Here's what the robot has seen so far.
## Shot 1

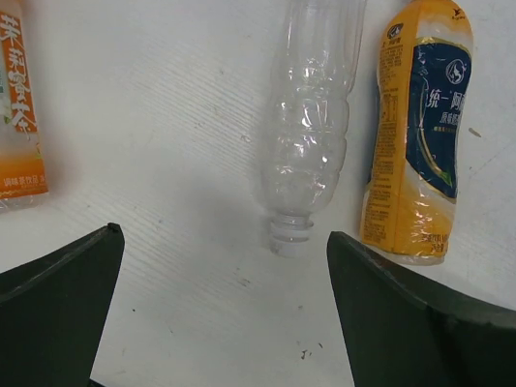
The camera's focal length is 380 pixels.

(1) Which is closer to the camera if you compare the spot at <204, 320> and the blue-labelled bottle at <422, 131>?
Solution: blue-labelled bottle at <422, 131>
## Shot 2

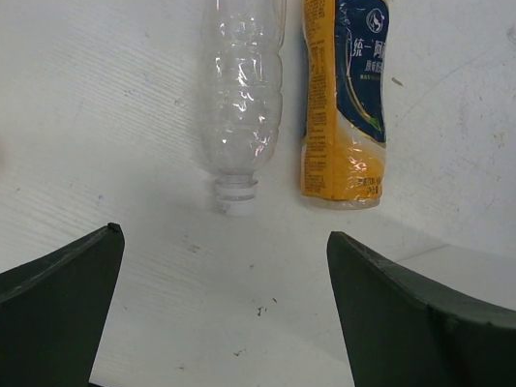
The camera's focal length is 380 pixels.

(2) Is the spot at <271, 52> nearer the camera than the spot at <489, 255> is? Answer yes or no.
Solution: Yes.
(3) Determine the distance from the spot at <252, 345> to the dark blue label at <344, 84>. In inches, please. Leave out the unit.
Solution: 9.1
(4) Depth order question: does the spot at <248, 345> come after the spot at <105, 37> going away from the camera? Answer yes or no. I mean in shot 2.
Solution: Yes.
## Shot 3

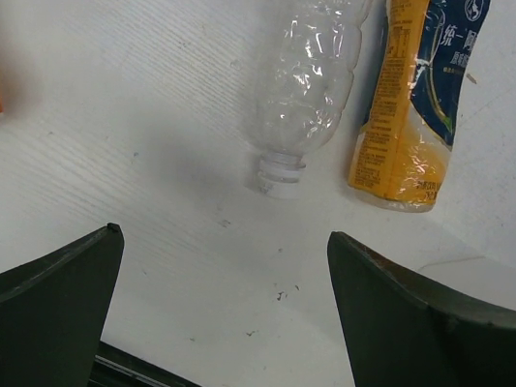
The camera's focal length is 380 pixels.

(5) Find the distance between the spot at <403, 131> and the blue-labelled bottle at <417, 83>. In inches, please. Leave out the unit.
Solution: 1.3
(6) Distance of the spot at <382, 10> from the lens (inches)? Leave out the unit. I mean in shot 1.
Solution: 12.3
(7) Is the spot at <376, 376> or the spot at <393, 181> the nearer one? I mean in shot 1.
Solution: spot at <376, 376>
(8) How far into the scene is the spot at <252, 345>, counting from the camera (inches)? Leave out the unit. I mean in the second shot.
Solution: 13.3
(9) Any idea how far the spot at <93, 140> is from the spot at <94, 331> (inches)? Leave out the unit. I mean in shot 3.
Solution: 6.9
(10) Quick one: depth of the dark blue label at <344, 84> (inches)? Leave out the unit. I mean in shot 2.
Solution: 10.8
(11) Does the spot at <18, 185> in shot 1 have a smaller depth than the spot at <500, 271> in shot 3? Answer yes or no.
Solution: Yes.
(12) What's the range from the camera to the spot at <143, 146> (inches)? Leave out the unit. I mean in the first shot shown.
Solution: 11.8
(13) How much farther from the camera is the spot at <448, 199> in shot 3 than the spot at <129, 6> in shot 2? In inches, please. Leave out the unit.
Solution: 2.3
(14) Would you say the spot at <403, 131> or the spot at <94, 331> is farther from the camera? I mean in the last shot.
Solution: spot at <403, 131>
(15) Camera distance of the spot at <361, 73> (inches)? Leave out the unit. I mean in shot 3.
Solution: 11.6
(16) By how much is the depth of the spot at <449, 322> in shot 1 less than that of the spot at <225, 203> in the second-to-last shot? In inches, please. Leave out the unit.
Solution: 8.3
